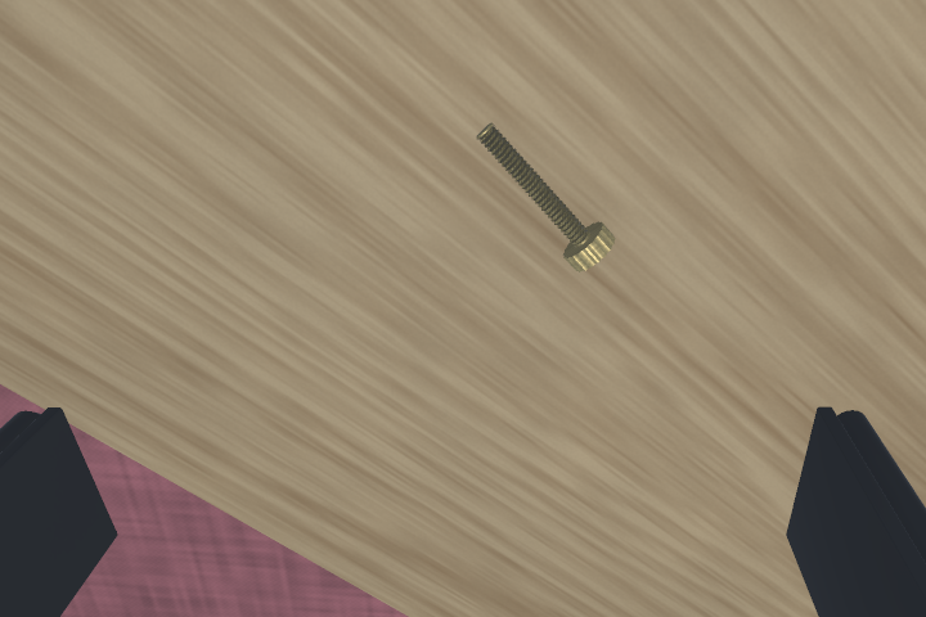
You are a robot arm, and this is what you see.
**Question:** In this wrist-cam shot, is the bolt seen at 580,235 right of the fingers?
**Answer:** Yep

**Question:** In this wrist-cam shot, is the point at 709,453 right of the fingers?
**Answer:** Yep

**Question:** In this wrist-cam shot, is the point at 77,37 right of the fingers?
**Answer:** Nope

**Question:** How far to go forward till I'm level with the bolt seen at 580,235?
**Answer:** Something like 7cm.

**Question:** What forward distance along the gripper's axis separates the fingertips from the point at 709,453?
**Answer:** The point at 709,453 is 8cm ahead.

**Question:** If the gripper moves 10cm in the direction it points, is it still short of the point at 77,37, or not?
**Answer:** Nope

